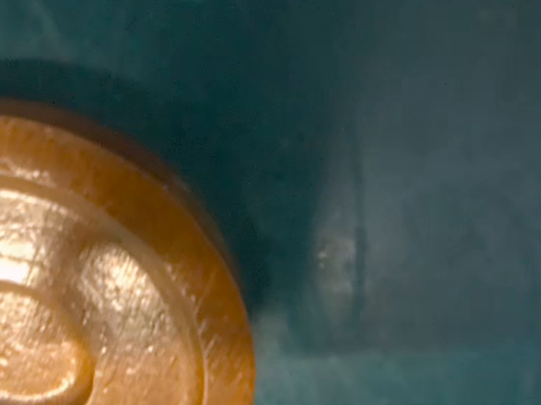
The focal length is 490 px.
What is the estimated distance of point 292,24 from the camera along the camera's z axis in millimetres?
91

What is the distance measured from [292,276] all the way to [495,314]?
4.3cm

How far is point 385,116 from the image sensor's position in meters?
0.101

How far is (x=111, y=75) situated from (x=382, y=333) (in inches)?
3.12

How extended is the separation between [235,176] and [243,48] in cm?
2.3

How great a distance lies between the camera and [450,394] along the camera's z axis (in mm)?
129

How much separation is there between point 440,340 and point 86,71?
0.094 metres

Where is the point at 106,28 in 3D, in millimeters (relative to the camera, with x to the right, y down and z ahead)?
(-30, -30, 86)

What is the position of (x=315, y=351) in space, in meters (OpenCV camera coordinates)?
(0.009, 0.032, 0.120)

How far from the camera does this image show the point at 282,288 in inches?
4.43

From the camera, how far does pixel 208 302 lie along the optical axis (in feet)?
0.328

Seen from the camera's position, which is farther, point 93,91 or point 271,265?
point 271,265

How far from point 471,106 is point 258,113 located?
0.037 meters

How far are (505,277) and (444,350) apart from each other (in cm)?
2.0

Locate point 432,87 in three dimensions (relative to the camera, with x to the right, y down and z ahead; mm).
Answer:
(27, -19, 100)

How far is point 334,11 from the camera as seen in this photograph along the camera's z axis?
9.2 cm

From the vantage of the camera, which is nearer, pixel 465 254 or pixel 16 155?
pixel 16 155

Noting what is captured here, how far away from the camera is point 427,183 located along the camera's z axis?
10.7cm

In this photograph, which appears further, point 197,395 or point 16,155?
point 197,395

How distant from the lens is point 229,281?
9.9 cm

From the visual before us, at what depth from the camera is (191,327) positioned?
0.102 metres
